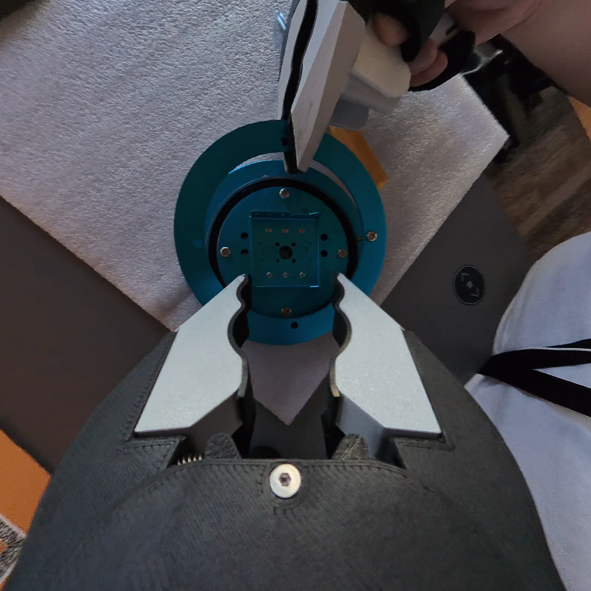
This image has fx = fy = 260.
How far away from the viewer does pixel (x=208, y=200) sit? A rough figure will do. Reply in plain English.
14cm from the camera.
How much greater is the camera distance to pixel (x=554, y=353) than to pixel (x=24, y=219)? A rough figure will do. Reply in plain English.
Looks like 3cm.
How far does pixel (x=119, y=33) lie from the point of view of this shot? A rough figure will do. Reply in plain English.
Approximately 16cm.
